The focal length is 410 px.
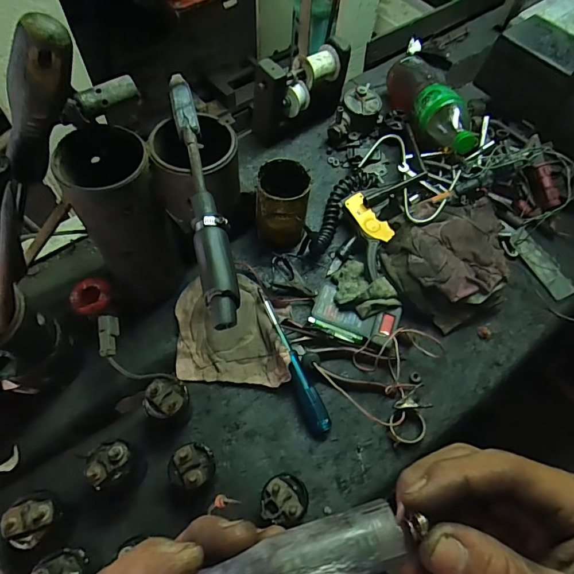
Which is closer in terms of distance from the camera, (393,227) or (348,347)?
(348,347)

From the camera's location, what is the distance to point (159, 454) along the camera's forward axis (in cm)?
50.1

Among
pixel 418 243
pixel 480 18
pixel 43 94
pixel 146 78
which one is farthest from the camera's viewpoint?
pixel 146 78

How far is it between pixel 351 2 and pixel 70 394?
0.91 m

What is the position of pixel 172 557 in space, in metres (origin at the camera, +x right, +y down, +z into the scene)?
(-0.043, 0.101, 0.156)

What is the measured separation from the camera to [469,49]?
3.109 feet

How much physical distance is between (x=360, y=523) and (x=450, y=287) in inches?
18.40

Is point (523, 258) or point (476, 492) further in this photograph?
point (523, 258)

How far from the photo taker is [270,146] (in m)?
0.74

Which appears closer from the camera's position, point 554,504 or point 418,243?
point 554,504

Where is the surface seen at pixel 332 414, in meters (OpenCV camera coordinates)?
(0.059, 0.167, 0.541)

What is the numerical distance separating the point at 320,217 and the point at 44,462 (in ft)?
1.65

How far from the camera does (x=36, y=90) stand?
0.24 metres

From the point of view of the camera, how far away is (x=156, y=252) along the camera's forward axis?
490 millimetres

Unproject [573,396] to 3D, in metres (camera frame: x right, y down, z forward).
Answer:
(1.053, 0.402, 1.522)

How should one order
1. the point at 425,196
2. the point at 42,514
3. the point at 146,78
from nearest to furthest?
1. the point at 42,514
2. the point at 425,196
3. the point at 146,78

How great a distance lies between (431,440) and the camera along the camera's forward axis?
526mm

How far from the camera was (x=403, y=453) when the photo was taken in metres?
0.51

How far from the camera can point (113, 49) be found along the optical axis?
2.27 metres

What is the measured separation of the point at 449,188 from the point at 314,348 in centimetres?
32.9

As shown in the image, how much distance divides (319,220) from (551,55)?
46.2 centimetres

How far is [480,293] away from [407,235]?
0.13 metres

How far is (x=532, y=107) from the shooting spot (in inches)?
28.31
